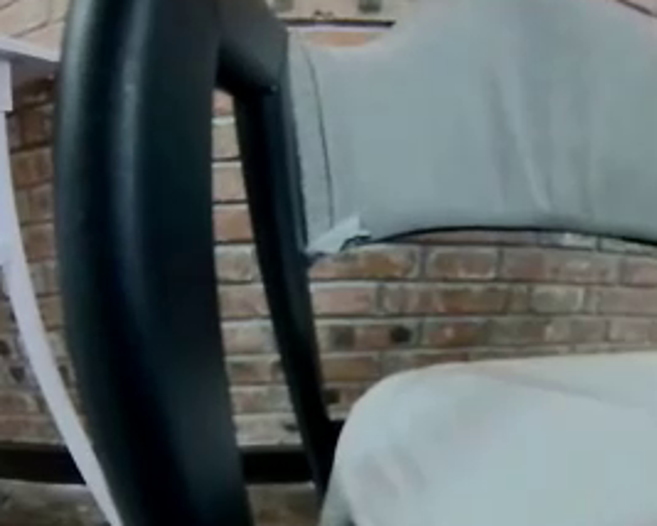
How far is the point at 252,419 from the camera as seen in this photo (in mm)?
628

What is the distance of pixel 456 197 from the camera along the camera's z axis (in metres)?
0.303

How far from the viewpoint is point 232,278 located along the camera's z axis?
0.567 meters

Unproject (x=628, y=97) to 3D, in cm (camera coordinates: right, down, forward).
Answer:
(28.5, -18.8, 29.8)

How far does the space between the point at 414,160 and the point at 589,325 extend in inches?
20.81

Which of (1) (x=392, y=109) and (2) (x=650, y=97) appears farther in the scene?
(2) (x=650, y=97)

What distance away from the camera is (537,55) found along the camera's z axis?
31.0 centimetres

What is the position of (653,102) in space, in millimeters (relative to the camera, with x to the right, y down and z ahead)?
(312, -188, 289)

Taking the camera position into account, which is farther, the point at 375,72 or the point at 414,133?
the point at 414,133

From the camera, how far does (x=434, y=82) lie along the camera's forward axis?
283mm

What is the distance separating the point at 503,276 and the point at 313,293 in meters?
0.299

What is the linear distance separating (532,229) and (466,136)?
11.8 centimetres

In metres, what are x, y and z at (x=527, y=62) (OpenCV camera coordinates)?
(0.173, -0.198, 0.310)

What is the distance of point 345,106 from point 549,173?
0.229 m

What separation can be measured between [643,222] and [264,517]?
2.453 feet

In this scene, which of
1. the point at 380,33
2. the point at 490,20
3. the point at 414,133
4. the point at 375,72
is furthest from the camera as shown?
the point at 380,33

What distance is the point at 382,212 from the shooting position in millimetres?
257

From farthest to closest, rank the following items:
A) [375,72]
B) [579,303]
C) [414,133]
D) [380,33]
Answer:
[579,303]
[380,33]
[414,133]
[375,72]

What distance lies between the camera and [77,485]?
0.659 m

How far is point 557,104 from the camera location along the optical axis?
1.028ft

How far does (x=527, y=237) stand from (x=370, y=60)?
0.418 m

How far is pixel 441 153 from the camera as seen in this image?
0.292m

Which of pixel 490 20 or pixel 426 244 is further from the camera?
pixel 426 244
